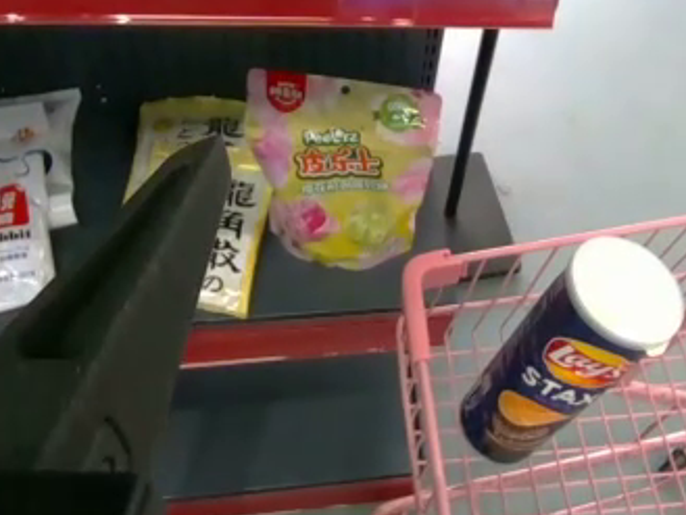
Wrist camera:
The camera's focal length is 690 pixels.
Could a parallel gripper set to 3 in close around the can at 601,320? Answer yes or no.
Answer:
Yes
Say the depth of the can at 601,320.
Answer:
Roughly 36.0 cm from the viewpoint.
